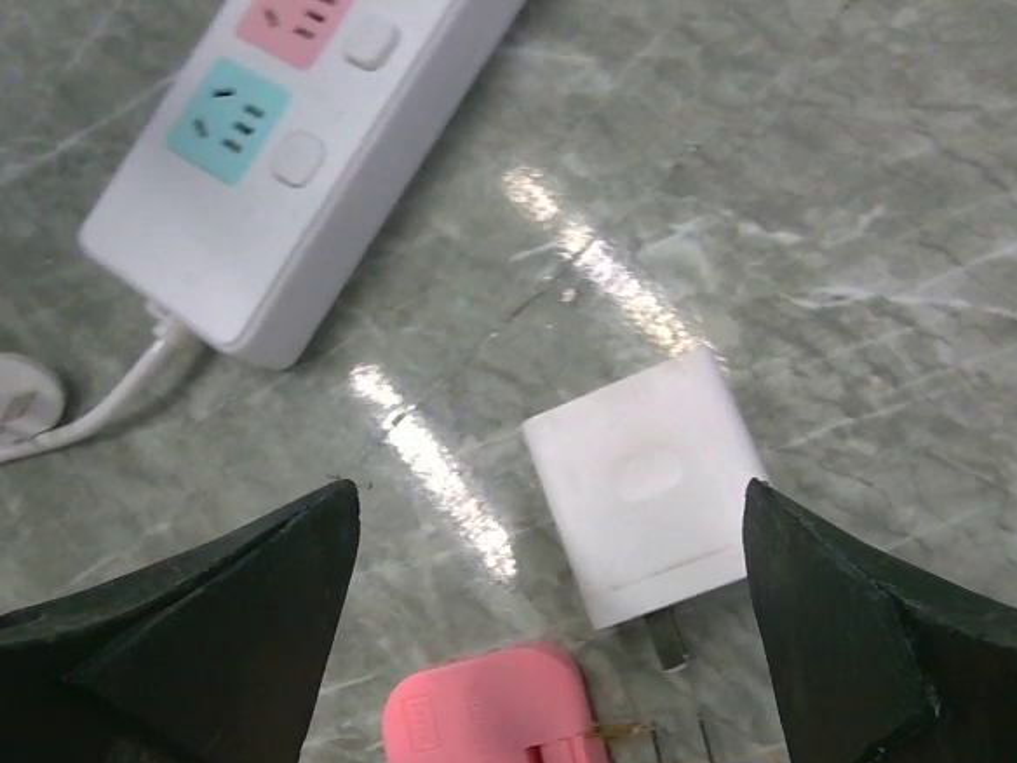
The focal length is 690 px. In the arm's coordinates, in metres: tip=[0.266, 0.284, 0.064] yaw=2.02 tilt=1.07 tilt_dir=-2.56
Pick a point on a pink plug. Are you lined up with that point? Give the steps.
Pink plug: at (497, 749)
Where the gripper would land if lowered vertically: (571, 504)
Error right in the image ≈ -0.024 m
Error up in the image ≈ -0.064 m
Image right, in the arm's axes = (cos(yaw), sin(yaw)) = (cos(2.02), sin(2.02)) = (-0.434, 0.901)
Image up, in the arm's axes = (-sin(yaw), cos(yaw)) = (-0.901, -0.434)
Move = error right · image right + error up · image up = -0.024 · (-0.434, 0.901) + (-0.064) · (-0.901, -0.434) = (0.068, 0.006) m
Goal = tip + move = (0.266, 0.284) + (0.068, 0.006) = (0.334, 0.290) m
Distance to move = √(0.068² + 0.006²) = 0.068 m
Lined up (within 0.02 m)? 0.068 ≥ 0.02, so no
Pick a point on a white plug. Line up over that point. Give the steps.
White plug: at (645, 485)
Where the gripper would land if lowered vertically: (571, 504)
Error right in the image ≈ 0.018 m
Error up in the image ≈ 0.005 m
Image right, in the arm's axes = (cos(yaw), sin(yaw)) = (cos(2.02), sin(2.02)) = (-0.434, 0.901)
Image up, in the arm's axes = (-sin(yaw), cos(yaw)) = (-0.901, -0.434)
Move = error right · image right + error up · image up = 0.018 · (-0.434, 0.901) + 0.005 · (-0.901, -0.434) = (-0.012, 0.014) m
Goal = tip + move = (0.266, 0.284) + (-0.012, 0.014) = (0.254, 0.298) m
Distance to move = √((-0.012)² + 0.014²) = 0.018 m
Already lined up (within 0.02 m)? 0.018 < 0.02, so yes
